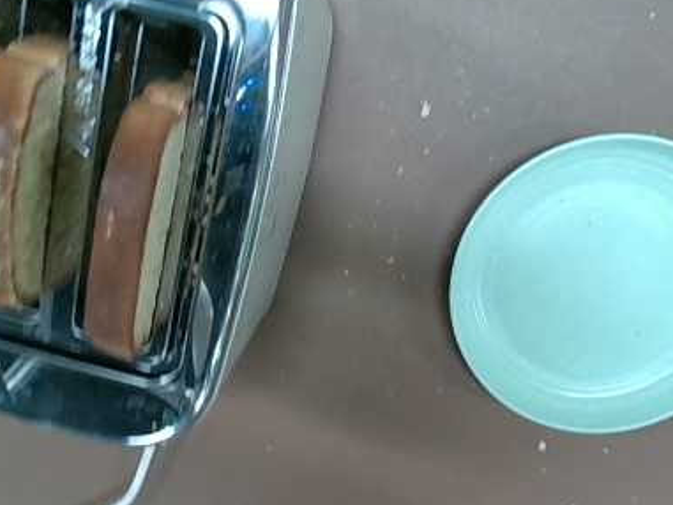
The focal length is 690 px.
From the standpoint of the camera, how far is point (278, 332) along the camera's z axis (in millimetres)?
487

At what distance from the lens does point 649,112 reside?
0.44 meters

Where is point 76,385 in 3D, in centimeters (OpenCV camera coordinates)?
(-11.9, 6.1, 30.8)

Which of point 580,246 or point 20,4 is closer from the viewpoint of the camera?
point 20,4

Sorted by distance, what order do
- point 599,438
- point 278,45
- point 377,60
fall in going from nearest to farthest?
point 278,45 < point 377,60 < point 599,438

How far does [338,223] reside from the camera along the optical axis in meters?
0.47

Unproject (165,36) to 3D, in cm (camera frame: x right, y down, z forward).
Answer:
(-7.1, -8.9, 29.0)

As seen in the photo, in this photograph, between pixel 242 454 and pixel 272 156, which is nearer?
pixel 272 156

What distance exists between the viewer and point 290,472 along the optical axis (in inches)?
20.17

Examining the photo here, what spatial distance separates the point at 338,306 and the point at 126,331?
23.4 cm

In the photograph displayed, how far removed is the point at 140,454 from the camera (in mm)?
518

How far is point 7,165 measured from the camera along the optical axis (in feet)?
0.79

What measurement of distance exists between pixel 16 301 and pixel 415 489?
34.4cm

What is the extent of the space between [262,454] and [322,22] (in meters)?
0.31

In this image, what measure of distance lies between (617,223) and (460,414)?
6.68 inches

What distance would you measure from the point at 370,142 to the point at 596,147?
0.457 feet

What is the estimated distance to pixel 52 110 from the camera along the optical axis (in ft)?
0.87

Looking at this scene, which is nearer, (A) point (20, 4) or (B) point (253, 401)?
(A) point (20, 4)

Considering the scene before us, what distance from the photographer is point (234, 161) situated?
27.9 cm

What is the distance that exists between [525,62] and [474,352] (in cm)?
18.7

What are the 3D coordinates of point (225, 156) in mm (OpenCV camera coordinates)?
(-45, -38, 278)

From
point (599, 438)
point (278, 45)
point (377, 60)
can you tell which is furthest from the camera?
point (599, 438)

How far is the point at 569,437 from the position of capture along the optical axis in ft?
1.60
